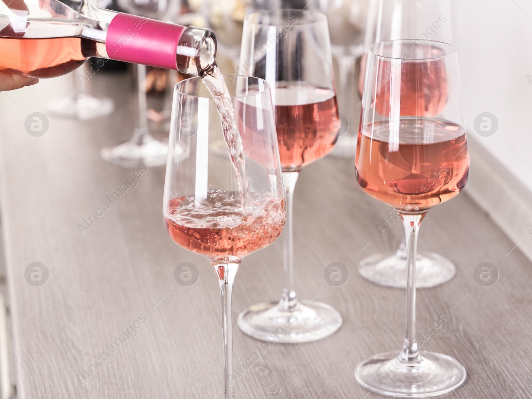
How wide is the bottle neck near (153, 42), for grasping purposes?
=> Best guess: 2.7 centimetres.
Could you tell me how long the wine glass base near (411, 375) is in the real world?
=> 7.5 centimetres or so.
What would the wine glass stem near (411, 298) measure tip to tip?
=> Estimated 10.1 centimetres.
